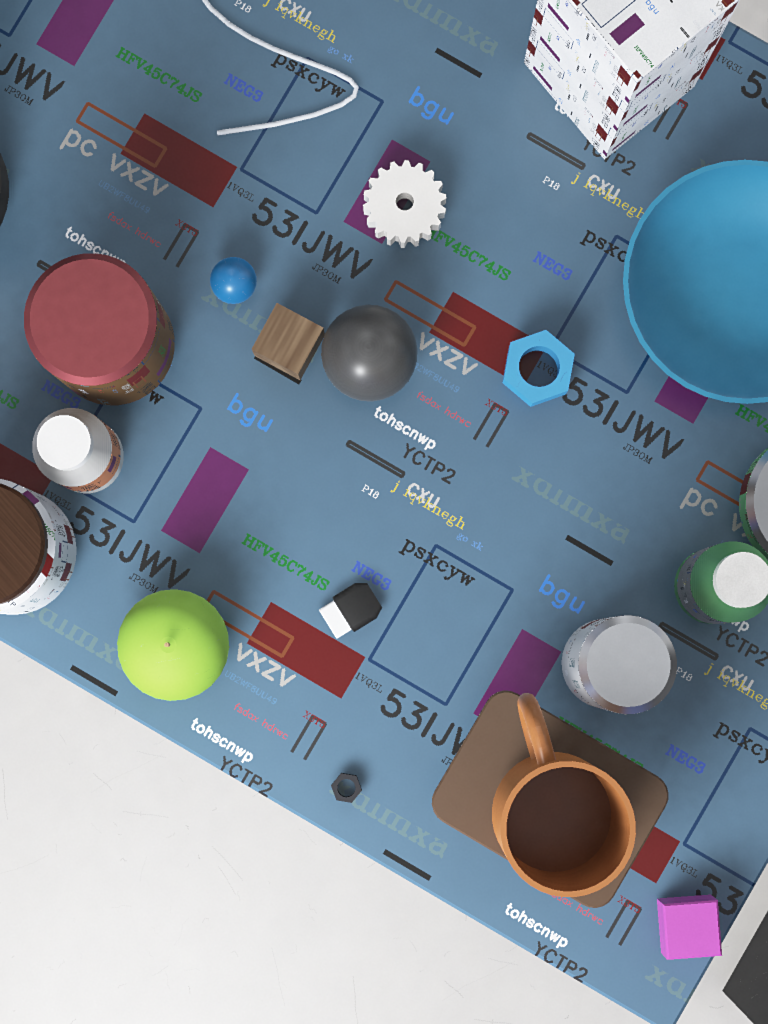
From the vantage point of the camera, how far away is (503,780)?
1.259m

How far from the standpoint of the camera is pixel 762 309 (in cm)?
135.7

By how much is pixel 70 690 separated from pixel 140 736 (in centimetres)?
8.2

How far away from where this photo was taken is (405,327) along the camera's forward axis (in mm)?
1319

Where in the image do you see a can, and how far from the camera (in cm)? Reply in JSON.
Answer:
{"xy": [99, 329], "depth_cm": 125.1}

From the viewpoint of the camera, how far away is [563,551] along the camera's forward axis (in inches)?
53.25

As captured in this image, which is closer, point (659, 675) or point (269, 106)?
point (659, 675)

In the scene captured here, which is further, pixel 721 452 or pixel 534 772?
pixel 721 452

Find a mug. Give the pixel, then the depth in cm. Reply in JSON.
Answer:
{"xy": [561, 816], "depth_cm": 126.7}

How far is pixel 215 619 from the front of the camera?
1.308 meters

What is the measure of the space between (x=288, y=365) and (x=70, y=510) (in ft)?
0.522

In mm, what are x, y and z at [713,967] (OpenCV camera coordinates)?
(318, 439, 2184)

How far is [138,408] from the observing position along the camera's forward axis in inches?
53.51

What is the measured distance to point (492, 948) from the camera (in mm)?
2186

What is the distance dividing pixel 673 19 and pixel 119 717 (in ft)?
3.906

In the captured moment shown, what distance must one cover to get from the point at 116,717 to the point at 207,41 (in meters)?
0.972

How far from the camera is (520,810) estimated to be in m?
1.268

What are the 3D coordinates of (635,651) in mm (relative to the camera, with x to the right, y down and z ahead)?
(135, 75, 1215)
